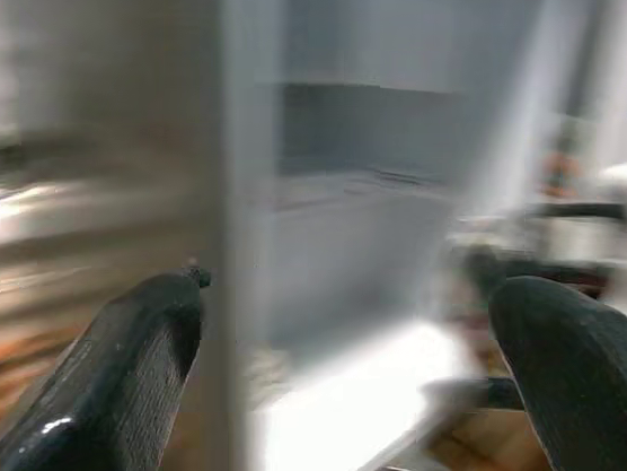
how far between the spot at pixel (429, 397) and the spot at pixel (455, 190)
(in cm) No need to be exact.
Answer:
Around 23 cm, point to point.
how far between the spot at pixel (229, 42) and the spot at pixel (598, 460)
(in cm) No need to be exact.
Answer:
Around 19 cm, point to point.
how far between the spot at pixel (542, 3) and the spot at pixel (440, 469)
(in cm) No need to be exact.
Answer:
Around 45 cm, point to point.
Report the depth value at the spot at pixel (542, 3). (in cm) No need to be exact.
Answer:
Maybe 44 cm.
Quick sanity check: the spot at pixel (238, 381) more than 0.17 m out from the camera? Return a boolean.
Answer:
True
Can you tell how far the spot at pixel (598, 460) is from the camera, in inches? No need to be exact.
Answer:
3 in or so.
